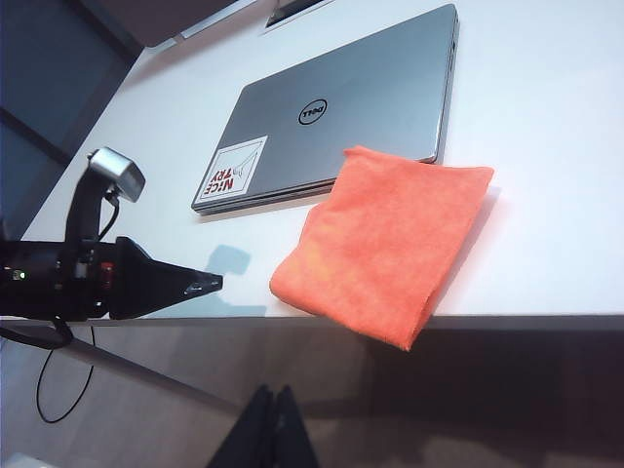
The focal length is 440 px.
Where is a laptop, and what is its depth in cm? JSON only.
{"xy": [375, 93], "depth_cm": 48.3}
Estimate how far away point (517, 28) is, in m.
0.447
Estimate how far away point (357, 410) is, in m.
1.170
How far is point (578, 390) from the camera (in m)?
0.939
